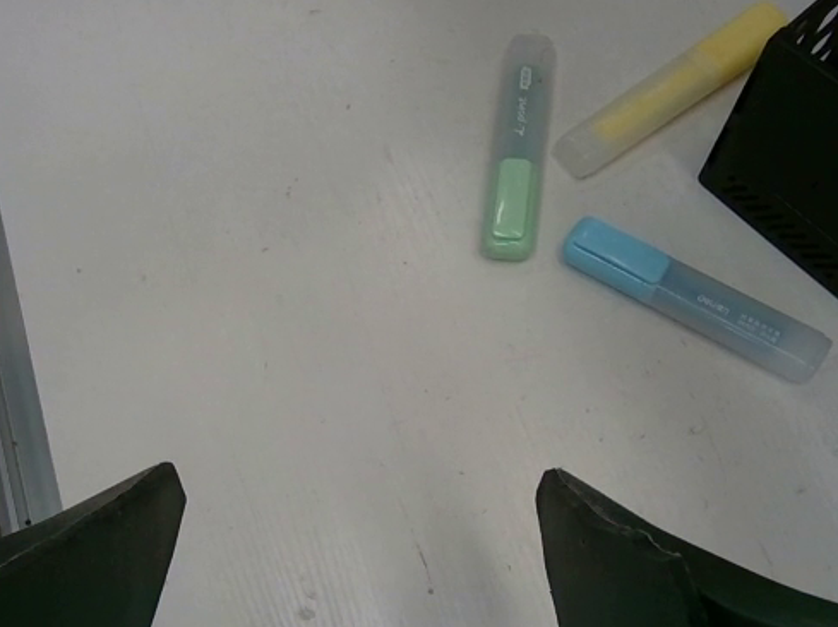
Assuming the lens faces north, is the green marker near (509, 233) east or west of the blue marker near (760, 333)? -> west
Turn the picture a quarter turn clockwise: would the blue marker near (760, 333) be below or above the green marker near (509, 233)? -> below
